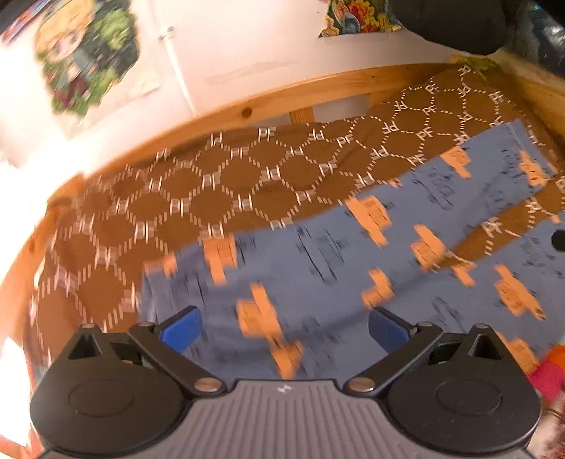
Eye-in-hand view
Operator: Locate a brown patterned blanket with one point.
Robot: column 212, row 184
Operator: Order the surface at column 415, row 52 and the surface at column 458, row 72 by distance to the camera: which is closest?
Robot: surface at column 458, row 72
